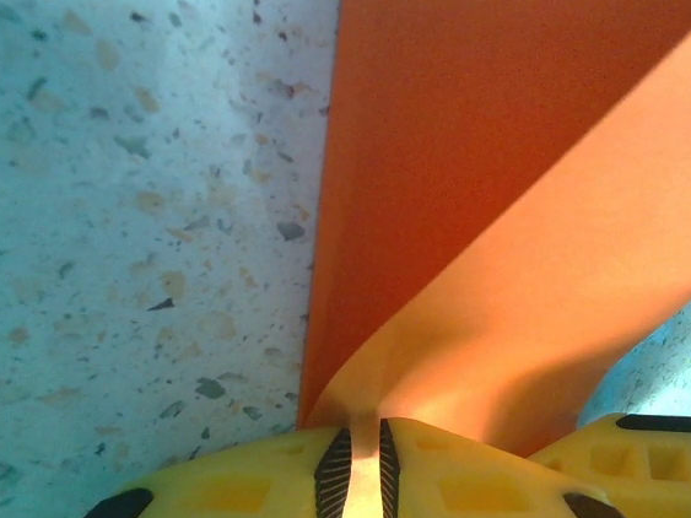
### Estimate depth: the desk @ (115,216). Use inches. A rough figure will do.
2

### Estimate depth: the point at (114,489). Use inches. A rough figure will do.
3

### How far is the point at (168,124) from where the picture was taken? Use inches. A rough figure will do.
2

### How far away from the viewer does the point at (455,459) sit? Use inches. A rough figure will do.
3

